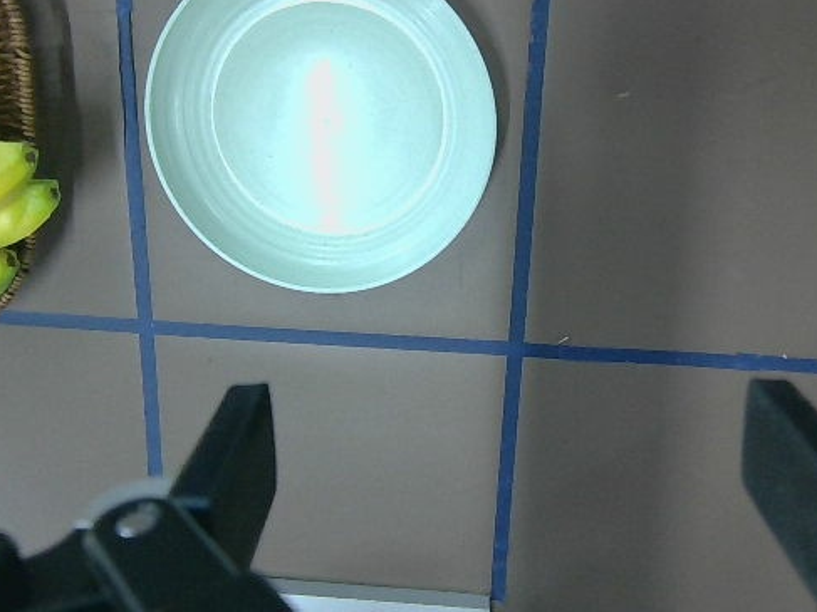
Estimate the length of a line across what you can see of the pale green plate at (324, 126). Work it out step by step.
Actual size: about 19.5 cm
Edges: (146, 116), (494, 116)
Apparent size = 494 - 146 = 348 px
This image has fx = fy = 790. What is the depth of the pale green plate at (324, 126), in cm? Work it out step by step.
Distance from the camera = focal length * actual size / apparent size = 790 * 19.5 / 348 = 44.3 cm
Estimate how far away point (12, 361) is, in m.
0.519
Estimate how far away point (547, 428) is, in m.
0.510
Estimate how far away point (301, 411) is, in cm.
51.6
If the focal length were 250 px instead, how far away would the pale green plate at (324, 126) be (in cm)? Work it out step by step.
Distance from the camera = focal length * actual size / apparent size = 250 * 19.5 / 348 = 14.0 cm
